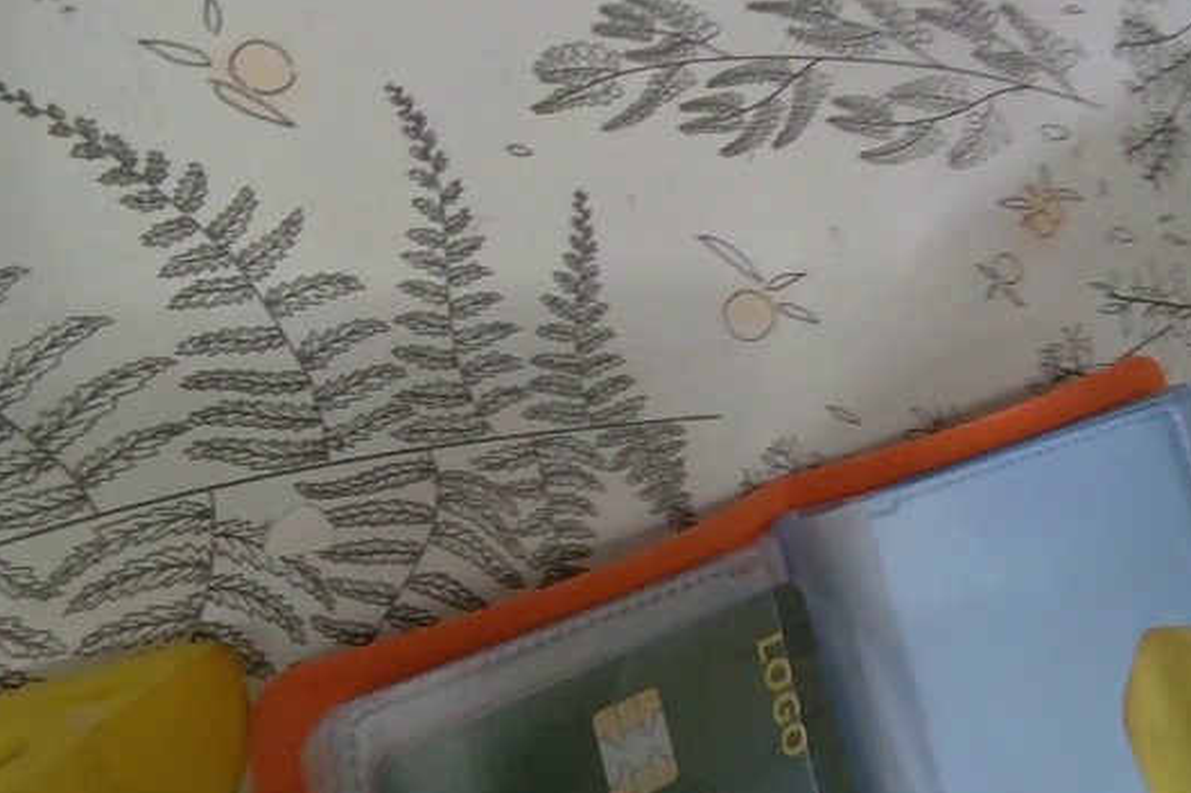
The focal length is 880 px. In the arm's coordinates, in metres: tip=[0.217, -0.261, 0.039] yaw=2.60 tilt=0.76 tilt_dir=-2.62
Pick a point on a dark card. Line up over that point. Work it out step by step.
Dark card: pixel (663, 764)
Going straight down, the gripper lands at: (660, 671)
Offset right in the picture ~ 0.000 m
Offset up in the picture ~ -0.010 m
Picture right, in the arm's axes = (cos(yaw), sin(yaw)) = (cos(2.60), sin(2.60)) = (-0.857, 0.516)
Picture up, in the arm's axes = (-sin(yaw), cos(yaw)) = (-0.516, -0.857)
Move = offset right * picture right + offset up * picture up = 0.000 * (-0.857, 0.516) + (-0.010) * (-0.516, -0.857) = (0.005, 0.009) m
Goal = tip + move = (0.217, -0.261) + (0.005, 0.009) = (0.222, -0.252) m
Length of the move = sqrt(0.005**2 + 0.009**2) = 0.010 m
Lined up before moving (within 0.02 m)? 0.010 < 0.02, so yes
